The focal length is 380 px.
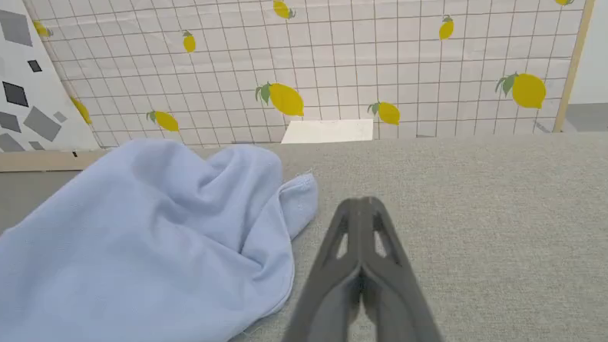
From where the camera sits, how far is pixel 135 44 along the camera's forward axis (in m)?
0.957

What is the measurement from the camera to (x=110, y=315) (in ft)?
0.717

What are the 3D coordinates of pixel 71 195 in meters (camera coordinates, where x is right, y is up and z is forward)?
(-0.133, -0.014, 0.229)

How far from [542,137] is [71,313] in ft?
1.523

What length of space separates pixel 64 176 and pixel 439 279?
128.9cm

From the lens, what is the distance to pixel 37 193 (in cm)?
118.7

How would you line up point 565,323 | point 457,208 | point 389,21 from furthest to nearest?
point 389,21
point 457,208
point 565,323

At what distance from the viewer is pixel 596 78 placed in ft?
3.193

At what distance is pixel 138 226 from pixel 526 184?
0.319m

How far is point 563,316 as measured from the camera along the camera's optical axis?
21.5 centimetres

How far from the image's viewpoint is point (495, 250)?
267mm

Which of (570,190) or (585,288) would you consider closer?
(585,288)

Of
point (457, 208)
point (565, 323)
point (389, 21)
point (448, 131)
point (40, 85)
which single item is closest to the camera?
point (565, 323)

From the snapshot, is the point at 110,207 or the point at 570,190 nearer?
the point at 110,207

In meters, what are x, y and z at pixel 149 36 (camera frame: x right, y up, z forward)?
(-0.365, 0.322, 0.939)

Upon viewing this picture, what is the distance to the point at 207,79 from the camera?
3.216 ft

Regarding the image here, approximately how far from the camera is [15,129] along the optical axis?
46.62 inches

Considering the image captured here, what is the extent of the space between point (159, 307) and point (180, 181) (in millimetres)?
92

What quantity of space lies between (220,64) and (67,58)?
0.403 m

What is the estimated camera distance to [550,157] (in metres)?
0.356

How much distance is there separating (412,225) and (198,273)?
170 millimetres

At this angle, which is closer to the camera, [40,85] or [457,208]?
[457,208]

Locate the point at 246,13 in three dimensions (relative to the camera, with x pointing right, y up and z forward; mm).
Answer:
(-125, 356, 867)
